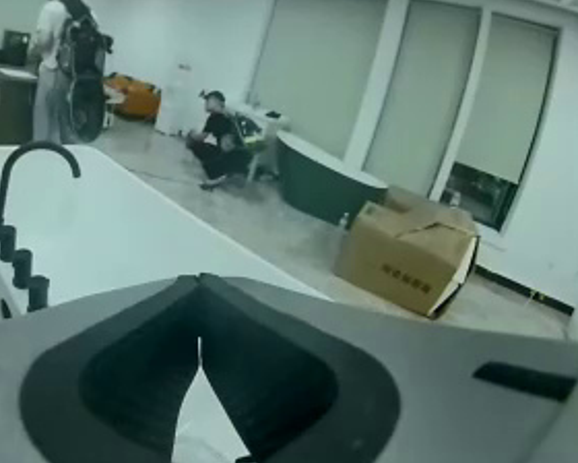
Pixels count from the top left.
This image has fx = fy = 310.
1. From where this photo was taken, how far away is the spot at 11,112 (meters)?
1.47 meters.
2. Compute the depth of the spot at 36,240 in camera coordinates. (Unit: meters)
1.20 meters.
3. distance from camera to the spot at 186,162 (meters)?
3.49 meters.
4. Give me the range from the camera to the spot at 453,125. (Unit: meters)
3.21 meters.
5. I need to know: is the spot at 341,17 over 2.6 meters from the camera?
Yes.
